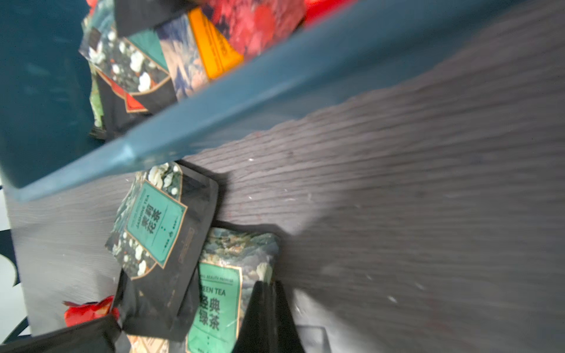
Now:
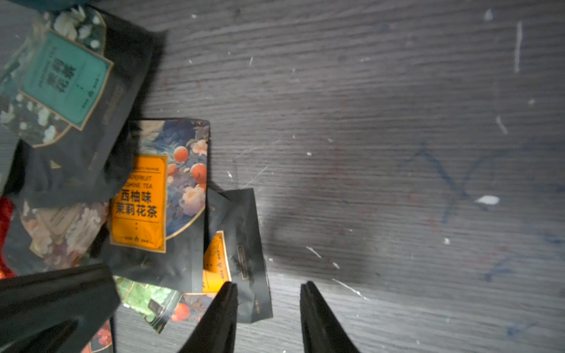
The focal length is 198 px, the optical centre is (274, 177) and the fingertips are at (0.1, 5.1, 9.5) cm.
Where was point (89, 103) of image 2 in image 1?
[169, 243]
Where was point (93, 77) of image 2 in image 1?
[173, 220]
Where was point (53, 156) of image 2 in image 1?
[142, 288]
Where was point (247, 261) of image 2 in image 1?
out of view
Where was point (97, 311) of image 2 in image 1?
out of view
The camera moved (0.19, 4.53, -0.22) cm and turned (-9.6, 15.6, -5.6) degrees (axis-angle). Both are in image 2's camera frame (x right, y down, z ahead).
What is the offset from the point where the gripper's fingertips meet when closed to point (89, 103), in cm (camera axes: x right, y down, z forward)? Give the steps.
In image 1: (169, 243)
Lens distortion: small, but non-square pixels can throw off triangulation
Depth ≈ 9.6 cm
Right of the camera ≈ -9.0 cm
Down from the camera ≈ -3.4 cm
Offset = (right, down, depth) - fingertips = (-9.0, -3.4, 9.6) - (0.1, 5.1, 9.5) = (-9.1, -8.5, 0.1) cm
If I closed now, would that point be between the fingertips? no
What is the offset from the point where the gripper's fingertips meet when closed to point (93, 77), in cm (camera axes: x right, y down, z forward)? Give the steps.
In image 1: (173, 220)
Lens distortion: small, but non-square pixels can throw off triangulation
Depth ≈ 9.5 cm
Right of the camera ≈ -8.7 cm
Down from the camera ≈ -4.5 cm
Offset = (right, down, depth) - fingertips = (-8.7, -4.5, 9.5) - (0.1, 5.1, 9.5) = (-8.8, -9.6, 0.0) cm
If I closed now, would that point be between the fingertips? no
